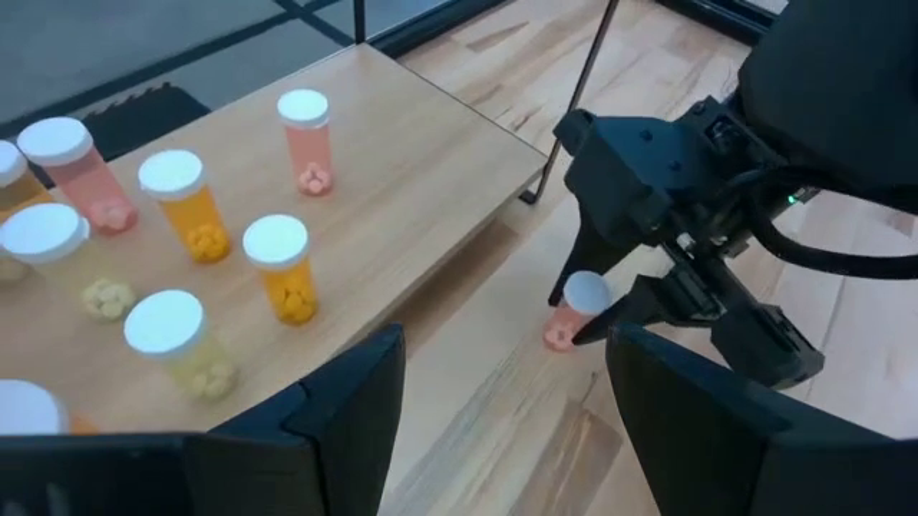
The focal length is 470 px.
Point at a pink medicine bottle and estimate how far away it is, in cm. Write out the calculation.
Position in the image: (55, 141)
Opposite edges: (63, 191), (101, 156)
Size in pixels = sqrt((101 - 63)^2 + (191 - 156)^2) = 52 px
True size ≈ 2.5 cm
Depth = focal length * true size / size in pixels = 470 * 2.5 / 52 = 22.6 cm
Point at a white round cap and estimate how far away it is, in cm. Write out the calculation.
Position in the image: (276, 238)
Opposite edges: (243, 242), (307, 242)
Size in pixels = 307 - 243 = 64 px
True size ≈ 2.6 cm
Depth = focal length * true size / size in pixels = 470 * 2.6 / 64 = 19.1 cm
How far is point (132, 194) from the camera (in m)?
0.276
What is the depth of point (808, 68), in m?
0.137
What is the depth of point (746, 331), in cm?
19.8
